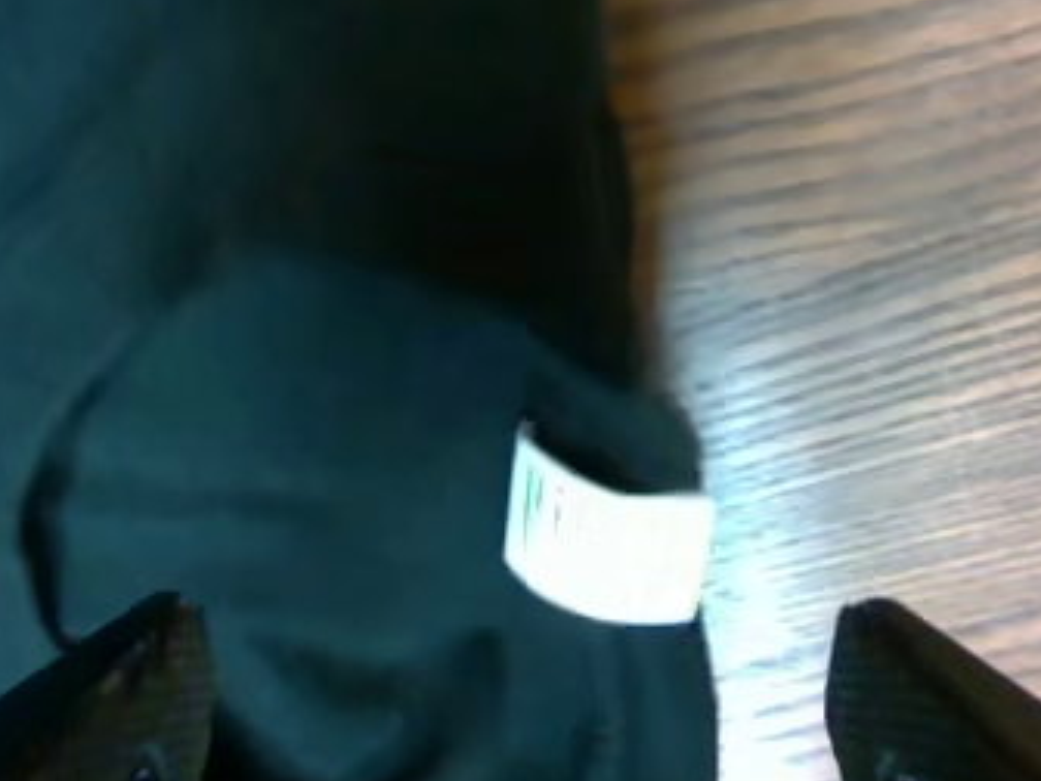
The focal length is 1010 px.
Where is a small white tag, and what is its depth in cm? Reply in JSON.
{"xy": [605, 550], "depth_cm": 14.6}
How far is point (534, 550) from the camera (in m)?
0.153
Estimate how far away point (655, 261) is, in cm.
18.5
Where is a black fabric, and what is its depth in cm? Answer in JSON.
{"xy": [82, 212], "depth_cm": 17.2}
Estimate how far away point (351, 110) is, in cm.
15.8
